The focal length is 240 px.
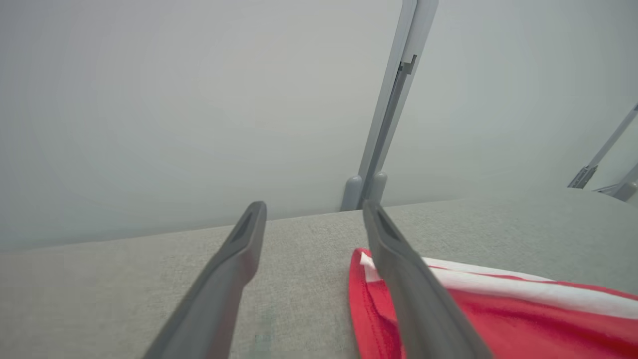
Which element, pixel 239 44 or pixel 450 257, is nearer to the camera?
pixel 450 257

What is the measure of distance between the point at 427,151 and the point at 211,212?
1.818 feet

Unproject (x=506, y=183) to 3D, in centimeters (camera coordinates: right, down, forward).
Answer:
(67.2, -2.4, 86.6)

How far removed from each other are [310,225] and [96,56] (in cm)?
36.6

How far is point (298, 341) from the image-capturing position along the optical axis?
151mm

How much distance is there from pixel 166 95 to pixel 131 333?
34.6 cm

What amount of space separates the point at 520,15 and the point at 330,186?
54.8cm

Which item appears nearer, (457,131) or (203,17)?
(203,17)

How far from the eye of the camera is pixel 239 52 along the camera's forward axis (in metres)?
0.371

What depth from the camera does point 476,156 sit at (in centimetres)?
72.2

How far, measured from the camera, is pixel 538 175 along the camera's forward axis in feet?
2.984

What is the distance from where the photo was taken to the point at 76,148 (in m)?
0.364

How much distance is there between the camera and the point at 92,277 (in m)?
0.171

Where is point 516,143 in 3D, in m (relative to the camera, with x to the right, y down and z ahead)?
(0.613, -0.146, 0.746)

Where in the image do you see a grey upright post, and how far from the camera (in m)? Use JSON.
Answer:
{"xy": [393, 99], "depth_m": 0.527}

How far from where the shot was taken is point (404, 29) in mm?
444

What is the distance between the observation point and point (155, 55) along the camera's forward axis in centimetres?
33.6

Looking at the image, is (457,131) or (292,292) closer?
(292,292)
